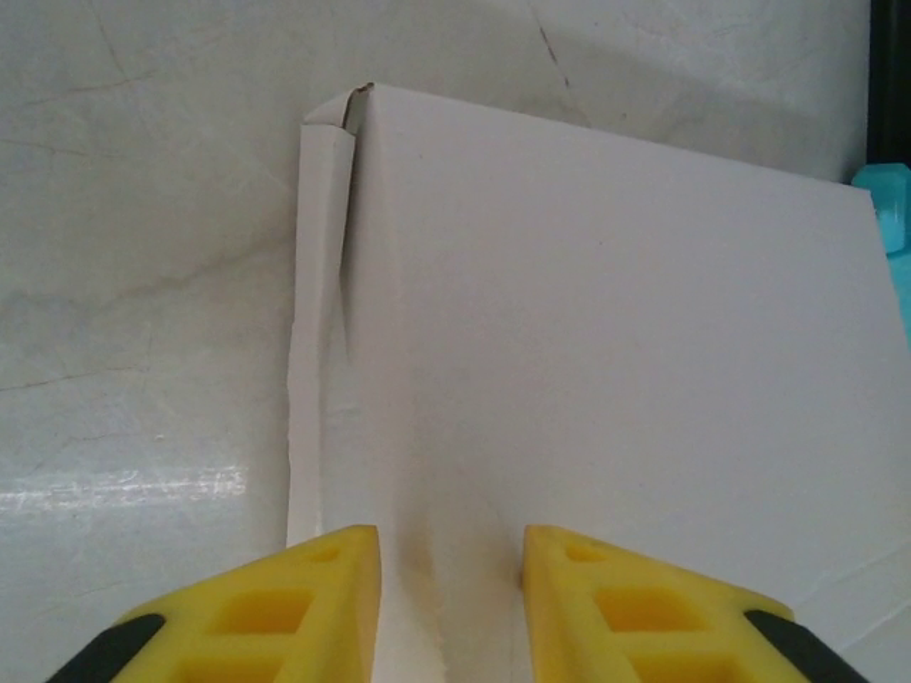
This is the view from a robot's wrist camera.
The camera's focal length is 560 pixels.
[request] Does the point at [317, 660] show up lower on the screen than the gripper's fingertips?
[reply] Yes.
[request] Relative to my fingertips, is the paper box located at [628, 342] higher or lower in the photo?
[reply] Higher.
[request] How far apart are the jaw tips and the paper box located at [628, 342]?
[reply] 61 millimeters.
